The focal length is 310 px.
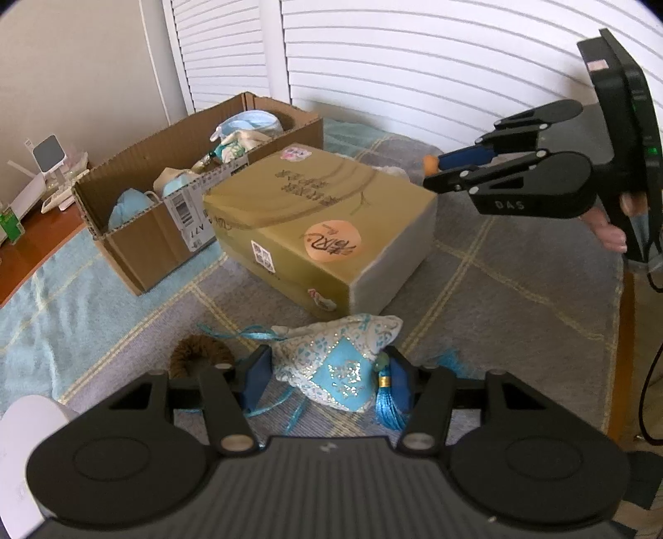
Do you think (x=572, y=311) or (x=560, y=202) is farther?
(x=572, y=311)

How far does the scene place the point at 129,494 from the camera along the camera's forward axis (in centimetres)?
3.7

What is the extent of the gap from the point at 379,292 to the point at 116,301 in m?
0.21

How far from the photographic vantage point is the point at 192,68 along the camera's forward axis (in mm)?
619

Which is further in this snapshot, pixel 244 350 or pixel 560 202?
pixel 244 350

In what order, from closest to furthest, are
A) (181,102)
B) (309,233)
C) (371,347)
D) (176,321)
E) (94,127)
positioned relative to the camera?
1. (371,347)
2. (309,233)
3. (176,321)
4. (94,127)
5. (181,102)

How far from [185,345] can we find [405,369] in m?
0.14

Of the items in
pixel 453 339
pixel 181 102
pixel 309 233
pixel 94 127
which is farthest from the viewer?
pixel 181 102

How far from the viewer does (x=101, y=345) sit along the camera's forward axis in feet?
0.63

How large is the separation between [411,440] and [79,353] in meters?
0.26

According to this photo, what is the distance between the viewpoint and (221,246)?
23.2 cm

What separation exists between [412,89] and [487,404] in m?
0.36

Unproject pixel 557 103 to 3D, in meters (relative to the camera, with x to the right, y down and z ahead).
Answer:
(0.185, -0.141, 0.165)

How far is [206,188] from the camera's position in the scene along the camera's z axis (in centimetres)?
21.1

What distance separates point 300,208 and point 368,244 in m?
0.05

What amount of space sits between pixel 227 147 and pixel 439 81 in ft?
0.81

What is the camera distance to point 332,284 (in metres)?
0.15

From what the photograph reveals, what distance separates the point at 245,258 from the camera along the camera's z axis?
0.21m

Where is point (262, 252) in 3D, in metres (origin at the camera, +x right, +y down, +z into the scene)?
(-0.040, -0.016, 0.185)

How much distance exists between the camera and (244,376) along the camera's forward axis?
0.10 meters

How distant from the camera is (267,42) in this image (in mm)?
383

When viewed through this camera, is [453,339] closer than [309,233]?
No

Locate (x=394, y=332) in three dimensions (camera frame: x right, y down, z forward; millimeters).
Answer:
(29, 23, 129)
